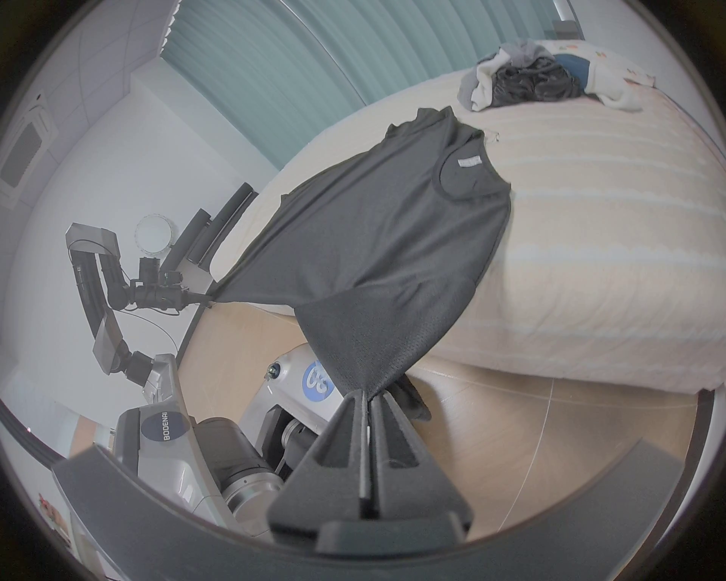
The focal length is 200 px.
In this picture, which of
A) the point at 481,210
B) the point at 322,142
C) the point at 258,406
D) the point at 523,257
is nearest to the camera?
the point at 523,257

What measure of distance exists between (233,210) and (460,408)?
278.4 centimetres

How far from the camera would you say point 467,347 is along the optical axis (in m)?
0.240

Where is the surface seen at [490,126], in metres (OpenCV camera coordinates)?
(0.227, -0.290, 0.244)

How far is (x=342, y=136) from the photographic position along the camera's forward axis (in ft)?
2.496

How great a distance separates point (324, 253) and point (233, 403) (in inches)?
48.04

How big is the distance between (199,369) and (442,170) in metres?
2.207

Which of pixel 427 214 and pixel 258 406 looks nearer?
pixel 427 214

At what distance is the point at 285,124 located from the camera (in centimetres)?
162.5

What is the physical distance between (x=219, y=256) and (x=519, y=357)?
111.5 centimetres

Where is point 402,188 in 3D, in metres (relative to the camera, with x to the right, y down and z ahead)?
(0.056, -0.143, 0.254)

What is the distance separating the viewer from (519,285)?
138 millimetres

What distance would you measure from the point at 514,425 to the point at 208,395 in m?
1.779

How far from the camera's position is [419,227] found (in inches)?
7.72

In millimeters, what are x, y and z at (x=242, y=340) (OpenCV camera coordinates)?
(-843, 348, 1221)

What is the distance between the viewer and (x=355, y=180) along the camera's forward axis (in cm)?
35.7

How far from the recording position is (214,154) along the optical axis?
1726 mm

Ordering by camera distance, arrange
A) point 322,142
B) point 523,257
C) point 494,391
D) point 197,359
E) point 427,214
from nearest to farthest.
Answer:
1. point 523,257
2. point 427,214
3. point 494,391
4. point 322,142
5. point 197,359

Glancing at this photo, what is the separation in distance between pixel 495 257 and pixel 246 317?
62.39 inches

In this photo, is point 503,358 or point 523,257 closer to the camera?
point 523,257

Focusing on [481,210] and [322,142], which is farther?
[322,142]

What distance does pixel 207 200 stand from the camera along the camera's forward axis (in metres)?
1.901

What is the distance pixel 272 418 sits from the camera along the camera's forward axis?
0.427 metres
